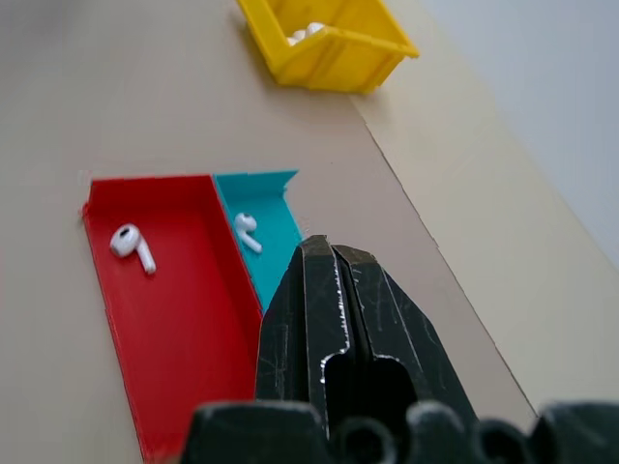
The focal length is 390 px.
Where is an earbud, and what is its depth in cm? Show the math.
Pixel: (128, 239)
Endpoints: (114, 233), (151, 255)
Span in pixels = sqrt((151 - 114)^2 + (255 - 233)^2) = 43 px
Real span: about 2.4 cm
Distance = focal length * real span / span in pixels = 390 * 2.4 / 43 = 21.8 cm
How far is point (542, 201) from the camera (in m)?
0.595
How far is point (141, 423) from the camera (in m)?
0.184
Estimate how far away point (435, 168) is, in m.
0.477
